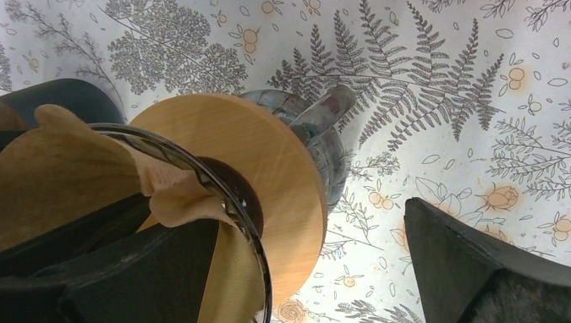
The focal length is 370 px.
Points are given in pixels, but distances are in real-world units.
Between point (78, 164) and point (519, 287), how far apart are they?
130 millimetres

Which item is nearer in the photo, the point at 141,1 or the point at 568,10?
the point at 568,10

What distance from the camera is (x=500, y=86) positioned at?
22.5 cm

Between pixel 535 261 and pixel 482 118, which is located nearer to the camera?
pixel 535 261

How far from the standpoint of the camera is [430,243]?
11.4cm

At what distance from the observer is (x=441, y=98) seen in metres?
0.238

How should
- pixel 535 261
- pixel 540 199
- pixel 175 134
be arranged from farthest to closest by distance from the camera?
pixel 540 199
pixel 175 134
pixel 535 261

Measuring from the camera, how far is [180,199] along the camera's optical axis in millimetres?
121

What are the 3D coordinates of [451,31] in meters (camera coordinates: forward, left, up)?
(0.225, -0.106, 0.083)

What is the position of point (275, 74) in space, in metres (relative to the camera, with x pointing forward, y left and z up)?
(0.269, 0.007, 0.063)

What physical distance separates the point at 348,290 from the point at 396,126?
0.464 feet

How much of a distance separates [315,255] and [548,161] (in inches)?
6.78

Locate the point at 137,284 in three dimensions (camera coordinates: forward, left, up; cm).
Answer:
(8.5, 3.3, -2.8)

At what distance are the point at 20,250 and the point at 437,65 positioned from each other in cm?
23.2

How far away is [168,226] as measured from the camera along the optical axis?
0.361ft

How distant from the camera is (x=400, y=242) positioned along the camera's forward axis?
0.896 ft

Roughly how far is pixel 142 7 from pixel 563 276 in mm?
308

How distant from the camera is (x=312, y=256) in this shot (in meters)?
0.178

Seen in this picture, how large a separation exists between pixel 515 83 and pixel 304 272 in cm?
17.7

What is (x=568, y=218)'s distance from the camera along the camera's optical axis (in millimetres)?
232

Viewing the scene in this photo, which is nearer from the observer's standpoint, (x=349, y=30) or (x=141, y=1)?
(x=349, y=30)

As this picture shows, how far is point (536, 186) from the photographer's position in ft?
0.765

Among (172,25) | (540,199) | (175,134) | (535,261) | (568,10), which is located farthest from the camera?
(172,25)
